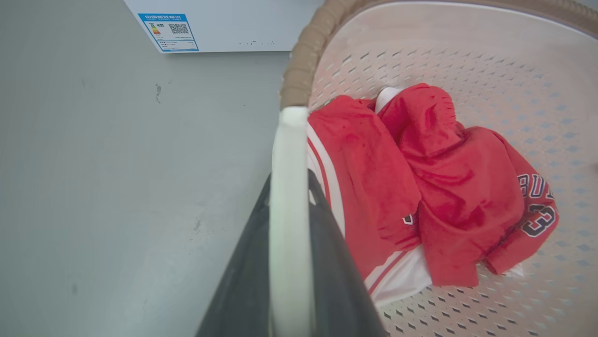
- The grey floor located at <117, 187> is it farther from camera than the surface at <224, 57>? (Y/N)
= N
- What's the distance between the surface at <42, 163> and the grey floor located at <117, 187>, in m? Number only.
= 0.162
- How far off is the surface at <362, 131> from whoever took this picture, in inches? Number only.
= 8.7
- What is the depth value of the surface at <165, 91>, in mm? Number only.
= 484
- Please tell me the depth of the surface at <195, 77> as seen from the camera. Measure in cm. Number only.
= 49.5
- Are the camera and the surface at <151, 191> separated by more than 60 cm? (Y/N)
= N
